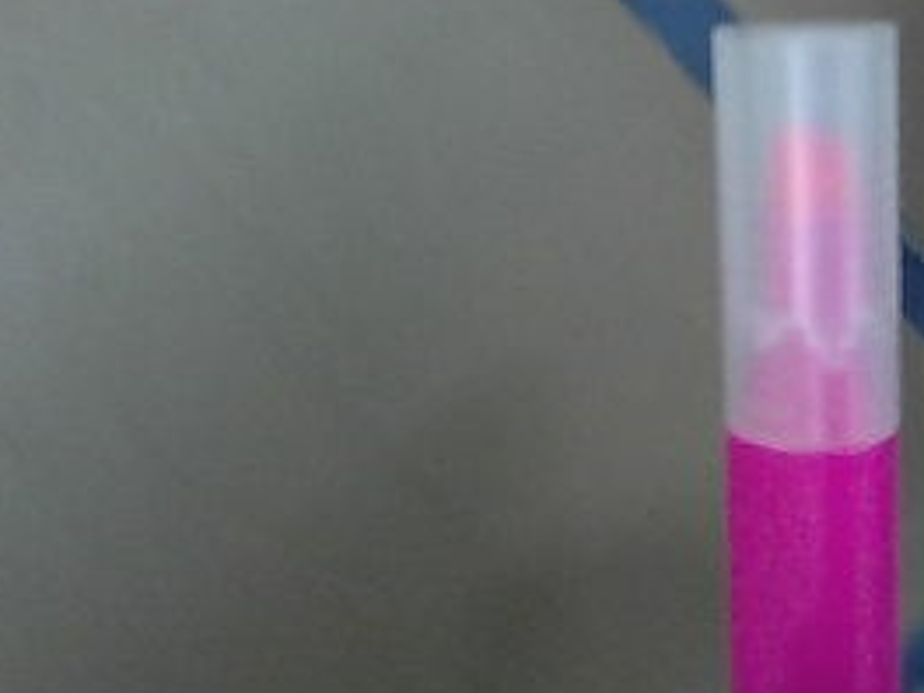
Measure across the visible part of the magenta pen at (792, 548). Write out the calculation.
Physical size ≈ 1.4 cm
Edges: (734, 550), (895, 547)
Size in the image = √((895 - 734)² + (550 - 547)²) = 161 px
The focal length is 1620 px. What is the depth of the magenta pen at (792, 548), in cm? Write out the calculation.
Depth = focal length × physical size / size in the image = 1620 × 1.4 / 161 = 14.1 cm
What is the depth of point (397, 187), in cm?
19.7
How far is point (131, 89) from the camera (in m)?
0.192
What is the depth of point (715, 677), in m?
0.211
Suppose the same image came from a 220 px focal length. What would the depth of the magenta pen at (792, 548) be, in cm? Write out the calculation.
Depth = focal length × physical size / size in the image = 220 × 1.4 / 161 = 1.9 cm
